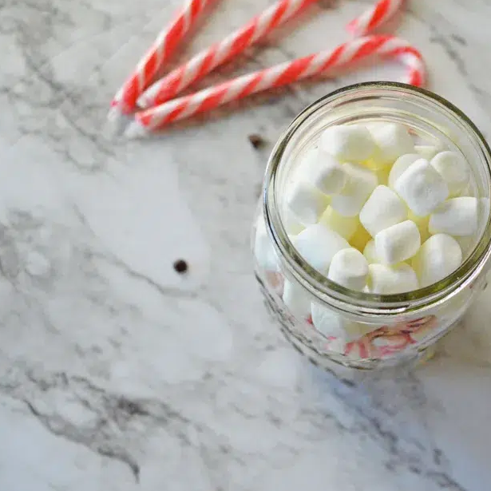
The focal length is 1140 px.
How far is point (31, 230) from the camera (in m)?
0.485
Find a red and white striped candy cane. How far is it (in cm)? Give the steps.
Position in the image: (279, 80)
Opposite edges: (125, 131), (409, 45)
Apparent size = √((409 - 125)² + (131 - 45)²) = 297 px
Actual size ≈ 12.9 cm
Depth = focal length · actual size / apparent size = 1140 · 12.9 / 297 = 49.5 cm
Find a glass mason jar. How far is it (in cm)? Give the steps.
Position in the image: (365, 310)
Opposite edges: (340, 374), (409, 87)
Apparent size = √((409 - 340)² + (374 - 87)²) = 295 px
Actual size ≈ 10.5 cm
Depth = focal length · actual size / apparent size = 1140 · 10.5 / 295 = 40.6 cm
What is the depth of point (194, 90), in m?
0.504
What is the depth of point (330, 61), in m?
0.498
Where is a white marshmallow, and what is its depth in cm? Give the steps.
Position in the image: (337, 324)
Opposite edges: (311, 314), (366, 333)
Apparent size = √((366 - 311)² + (333 - 314)²) = 58 px
Actual size ≈ 2.0 cm
Depth = focal length · actual size / apparent size = 1140 · 2.0 / 58 = 39.3 cm
